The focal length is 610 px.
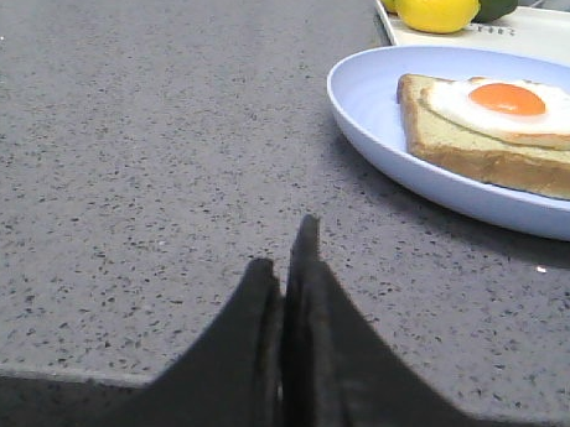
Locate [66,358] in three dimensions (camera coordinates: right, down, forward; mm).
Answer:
(-67, 44, 194)

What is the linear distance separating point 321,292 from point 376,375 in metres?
0.026

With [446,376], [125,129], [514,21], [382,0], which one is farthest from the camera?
[514,21]

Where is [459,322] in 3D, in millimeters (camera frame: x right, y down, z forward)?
(64, 40, 226)

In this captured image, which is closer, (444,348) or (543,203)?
(444,348)

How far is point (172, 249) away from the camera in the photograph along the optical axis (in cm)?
24.6

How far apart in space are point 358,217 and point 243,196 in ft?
0.180

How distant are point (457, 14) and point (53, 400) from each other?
491mm

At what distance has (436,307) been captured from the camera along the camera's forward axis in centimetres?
23.3

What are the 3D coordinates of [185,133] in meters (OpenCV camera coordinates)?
(-0.056, -0.045, 0.337)

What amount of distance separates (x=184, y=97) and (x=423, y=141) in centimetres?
15.8

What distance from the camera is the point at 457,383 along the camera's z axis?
20.2 centimetres

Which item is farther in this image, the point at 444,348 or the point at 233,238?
the point at 233,238

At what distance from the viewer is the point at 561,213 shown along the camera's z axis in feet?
0.826

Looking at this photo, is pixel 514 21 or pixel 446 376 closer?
pixel 446 376

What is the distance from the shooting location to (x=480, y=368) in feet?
0.683

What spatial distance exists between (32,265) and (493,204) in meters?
0.186

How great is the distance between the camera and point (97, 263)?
23.4cm

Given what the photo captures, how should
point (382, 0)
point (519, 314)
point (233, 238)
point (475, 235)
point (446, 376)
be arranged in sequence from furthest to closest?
point (382, 0) > point (475, 235) > point (233, 238) > point (519, 314) > point (446, 376)

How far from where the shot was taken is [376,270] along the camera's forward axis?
24.8 cm

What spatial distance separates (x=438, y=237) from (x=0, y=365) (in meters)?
0.179

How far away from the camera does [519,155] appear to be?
0.302m

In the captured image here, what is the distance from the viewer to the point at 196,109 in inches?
14.37
